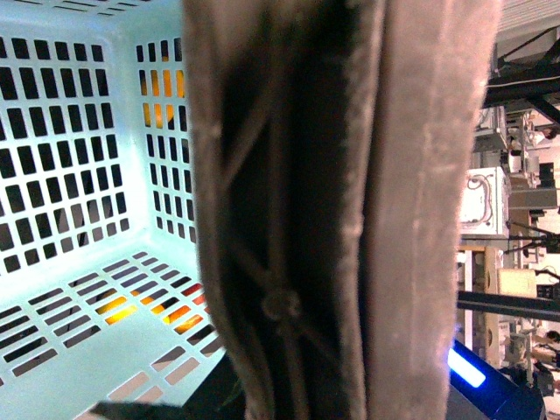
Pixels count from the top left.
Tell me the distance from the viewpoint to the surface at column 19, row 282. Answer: 27.3 cm
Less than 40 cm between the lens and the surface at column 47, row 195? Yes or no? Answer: yes
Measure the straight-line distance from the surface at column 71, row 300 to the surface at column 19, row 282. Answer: 4.0 cm
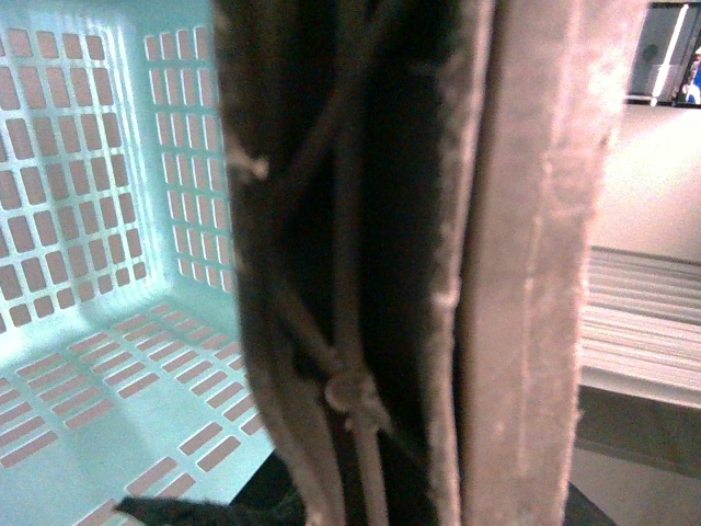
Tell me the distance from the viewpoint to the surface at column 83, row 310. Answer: 30.3 cm
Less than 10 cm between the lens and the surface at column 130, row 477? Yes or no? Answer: no
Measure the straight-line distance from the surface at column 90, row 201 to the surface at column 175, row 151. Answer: 6.5 cm
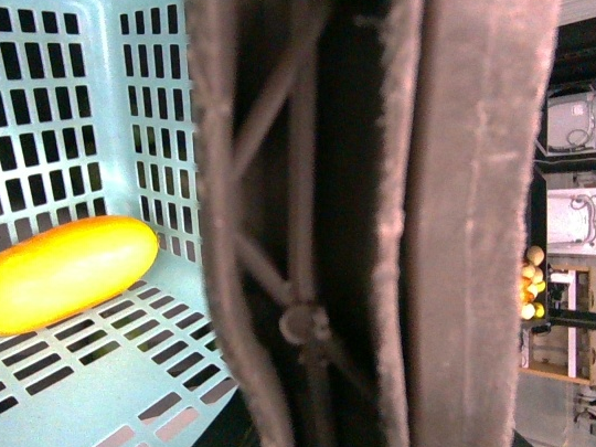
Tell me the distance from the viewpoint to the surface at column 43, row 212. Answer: 30.4 cm
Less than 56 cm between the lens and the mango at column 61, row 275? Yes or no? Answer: yes
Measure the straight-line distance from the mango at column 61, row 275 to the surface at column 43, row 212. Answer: 5.8 cm
